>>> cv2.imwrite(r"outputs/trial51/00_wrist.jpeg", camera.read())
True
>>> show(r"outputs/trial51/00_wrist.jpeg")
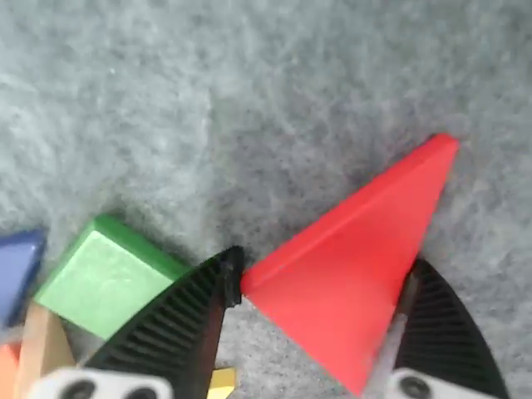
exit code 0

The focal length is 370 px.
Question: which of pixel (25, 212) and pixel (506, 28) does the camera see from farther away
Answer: pixel (25, 212)

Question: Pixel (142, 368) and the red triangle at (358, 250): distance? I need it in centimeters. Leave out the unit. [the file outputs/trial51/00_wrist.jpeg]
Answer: 6.1

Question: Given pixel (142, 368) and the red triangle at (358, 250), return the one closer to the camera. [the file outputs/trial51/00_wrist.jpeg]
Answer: pixel (142, 368)

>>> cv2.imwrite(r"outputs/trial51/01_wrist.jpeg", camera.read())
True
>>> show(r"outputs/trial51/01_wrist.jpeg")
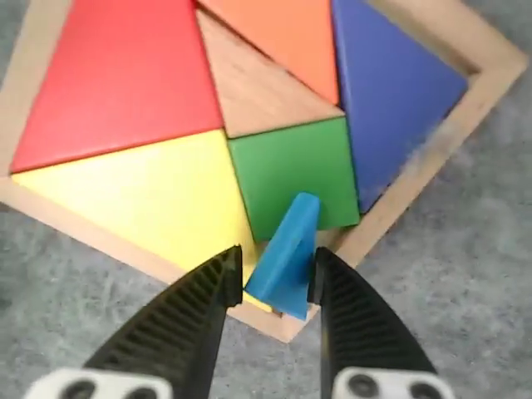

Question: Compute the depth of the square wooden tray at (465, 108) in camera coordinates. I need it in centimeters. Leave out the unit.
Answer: 11.0

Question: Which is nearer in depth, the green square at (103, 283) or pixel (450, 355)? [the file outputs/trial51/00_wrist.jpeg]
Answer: pixel (450, 355)

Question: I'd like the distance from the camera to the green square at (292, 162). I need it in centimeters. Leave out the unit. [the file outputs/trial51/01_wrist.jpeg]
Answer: 11.6

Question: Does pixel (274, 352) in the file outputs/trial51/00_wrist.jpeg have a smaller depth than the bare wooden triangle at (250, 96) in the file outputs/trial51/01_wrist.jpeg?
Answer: No.

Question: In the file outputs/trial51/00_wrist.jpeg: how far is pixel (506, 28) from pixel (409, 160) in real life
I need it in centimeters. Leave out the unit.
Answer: 3.7

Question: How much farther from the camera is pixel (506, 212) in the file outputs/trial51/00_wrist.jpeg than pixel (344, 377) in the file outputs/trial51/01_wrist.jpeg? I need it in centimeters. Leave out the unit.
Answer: 3.2

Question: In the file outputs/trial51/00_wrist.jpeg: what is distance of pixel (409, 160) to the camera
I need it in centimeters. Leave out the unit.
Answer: 9.8

